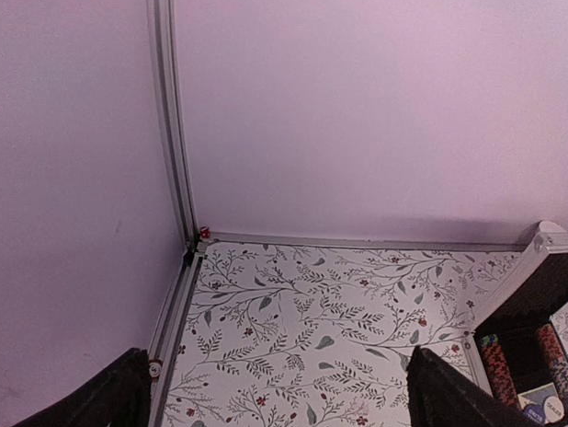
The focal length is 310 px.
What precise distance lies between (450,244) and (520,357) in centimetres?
30.1

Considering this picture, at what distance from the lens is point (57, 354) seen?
0.759ft

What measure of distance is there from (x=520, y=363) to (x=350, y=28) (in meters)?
0.590

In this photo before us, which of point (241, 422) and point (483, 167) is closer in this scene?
point (241, 422)

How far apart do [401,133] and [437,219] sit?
0.722ft

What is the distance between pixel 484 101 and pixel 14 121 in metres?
0.634

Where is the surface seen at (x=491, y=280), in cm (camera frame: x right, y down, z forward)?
(42.9, 13.8, 54.2)

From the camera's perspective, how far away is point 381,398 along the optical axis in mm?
373

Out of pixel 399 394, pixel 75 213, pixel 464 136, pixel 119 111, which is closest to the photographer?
pixel 75 213

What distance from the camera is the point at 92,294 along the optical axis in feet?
1.004

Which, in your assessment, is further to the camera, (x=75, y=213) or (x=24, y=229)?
(x=75, y=213)

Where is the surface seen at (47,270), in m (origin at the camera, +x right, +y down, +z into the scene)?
(-0.217, 0.053, 0.229)

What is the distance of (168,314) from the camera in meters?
0.491

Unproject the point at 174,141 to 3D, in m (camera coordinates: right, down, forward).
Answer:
(-0.184, -0.121, 0.495)

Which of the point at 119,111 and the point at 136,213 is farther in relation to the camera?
the point at 136,213

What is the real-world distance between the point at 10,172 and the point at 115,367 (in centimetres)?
20.6

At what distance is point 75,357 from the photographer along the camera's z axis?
261mm

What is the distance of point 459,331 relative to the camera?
45.4 cm

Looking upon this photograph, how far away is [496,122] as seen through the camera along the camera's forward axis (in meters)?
0.467

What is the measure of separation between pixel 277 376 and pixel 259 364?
3.1 centimetres

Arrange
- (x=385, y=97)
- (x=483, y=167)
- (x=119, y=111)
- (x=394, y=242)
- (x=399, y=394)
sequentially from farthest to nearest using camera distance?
1. (x=394, y=242)
2. (x=483, y=167)
3. (x=385, y=97)
4. (x=399, y=394)
5. (x=119, y=111)

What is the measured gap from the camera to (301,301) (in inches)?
19.95

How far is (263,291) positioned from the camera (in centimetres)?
51.9
